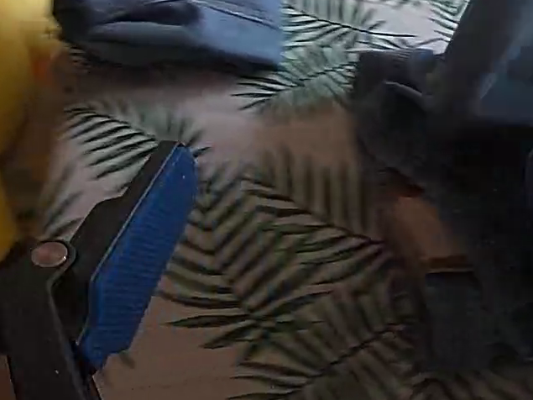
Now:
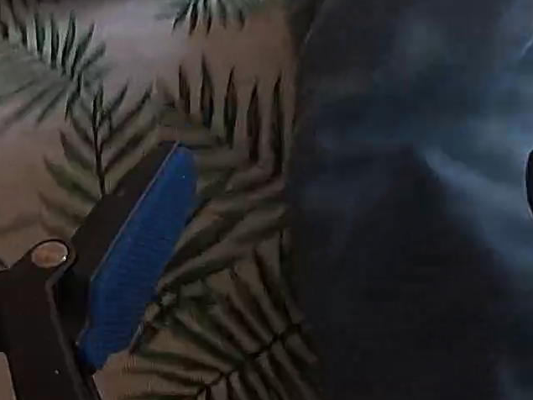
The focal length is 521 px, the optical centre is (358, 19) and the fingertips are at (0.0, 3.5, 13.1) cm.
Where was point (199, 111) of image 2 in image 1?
[283, 186]
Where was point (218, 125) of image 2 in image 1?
[299, 196]
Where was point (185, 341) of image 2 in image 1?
[280, 355]
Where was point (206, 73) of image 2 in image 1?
[286, 157]
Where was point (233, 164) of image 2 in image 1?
[313, 224]
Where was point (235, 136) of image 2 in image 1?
[313, 205]
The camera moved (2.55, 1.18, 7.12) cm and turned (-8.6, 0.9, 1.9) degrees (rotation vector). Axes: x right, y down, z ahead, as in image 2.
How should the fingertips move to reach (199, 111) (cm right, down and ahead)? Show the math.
In image 1: (283, 186)
Lens distortion: small
Corrected for the turn = (283, 186) rotated by (8.6, -0.9, -1.9) degrees = (282, 106)
Parallax in x = 282 - 199 = 83 px
Pixels from centre = 282 - 358 = -76 px
Depth = (focal length * move right - pixels from centre * move ahead) / parallax = (521 * 2.55 - (-76) * 7.12) / 83 = (1328.55 - (-541.12)) / 83 = 1869.67 / 83 = 22.5 cm
Right of the camera: about -7.2 cm
Down from the camera: about 4.1 cm
From the fingertips = (right, down, depth) - fingertips = (-7.2, 4.1, 22.5) - (0.0, 3.5, 13.1) = (-7.2, 0.6, 9.4) cm
Would closing now pinch that exact spot? no
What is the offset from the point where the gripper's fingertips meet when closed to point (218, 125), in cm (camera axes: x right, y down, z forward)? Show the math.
In image 1: (299, 196)
Lens distortion: small
Corrected for the turn = (299, 196) rotated by (8.6, -0.9, -1.9) degrees = (298, 115)
Parallax in x = 298 - 218 = 80 px
Pixels from centre = 298 - 358 = -60 px
Depth = (focal length * move right - pixels from centre * move ahead) / parallax = (521 * 2.55 - (-60) * 7.12) / 80 = (1328.55 - (-427.2)) / 80 = 1755.75 / 80 = 21.9 cm
Right of the camera: about -6.2 cm
Down from the camera: about 4.6 cm
From the fingertips = (right, down, depth) - fingertips = (-6.2, 4.6, 21.9) - (0.0, 3.5, 13.1) = (-6.2, 1.1, 8.8) cm
Would closing now pinch that exact spot? no
